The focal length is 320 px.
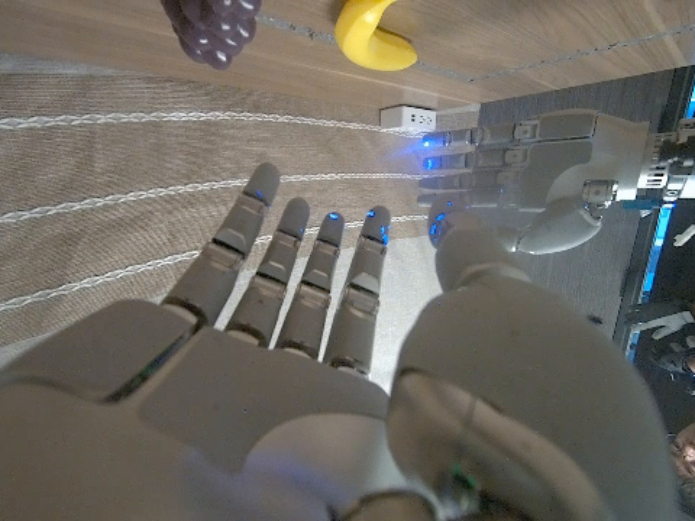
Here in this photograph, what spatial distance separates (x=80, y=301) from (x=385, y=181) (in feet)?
2.263

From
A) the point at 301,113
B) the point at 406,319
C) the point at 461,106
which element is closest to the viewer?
the point at 301,113

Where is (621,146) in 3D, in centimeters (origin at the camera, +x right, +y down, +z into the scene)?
(24.9, -9.5, 32.1)

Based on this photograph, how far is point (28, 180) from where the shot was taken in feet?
1.362

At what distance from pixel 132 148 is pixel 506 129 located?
0.524 metres

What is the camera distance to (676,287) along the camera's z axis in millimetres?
1599

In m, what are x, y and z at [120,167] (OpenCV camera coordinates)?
(-0.353, -0.134, 0.481)

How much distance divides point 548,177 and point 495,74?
0.304 m

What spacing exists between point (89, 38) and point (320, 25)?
10.49 inches

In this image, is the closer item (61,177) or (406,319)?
(61,177)

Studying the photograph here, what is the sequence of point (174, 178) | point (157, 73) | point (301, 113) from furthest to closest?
point (301, 113)
point (174, 178)
point (157, 73)

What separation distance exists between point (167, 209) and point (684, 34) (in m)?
0.741

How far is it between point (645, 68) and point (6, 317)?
104.8cm

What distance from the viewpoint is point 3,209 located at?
15.88 inches

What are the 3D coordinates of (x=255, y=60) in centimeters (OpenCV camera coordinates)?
(-13.0, -25.7, 45.1)

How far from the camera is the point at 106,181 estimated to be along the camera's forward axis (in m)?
0.471

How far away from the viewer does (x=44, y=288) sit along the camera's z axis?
0.441 metres

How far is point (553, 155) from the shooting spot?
13.86 inches

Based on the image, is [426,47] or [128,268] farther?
[128,268]

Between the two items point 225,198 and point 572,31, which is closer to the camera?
point 572,31

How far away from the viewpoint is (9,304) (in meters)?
0.419

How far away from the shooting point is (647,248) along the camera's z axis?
1645 mm

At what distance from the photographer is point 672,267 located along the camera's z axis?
1612 millimetres
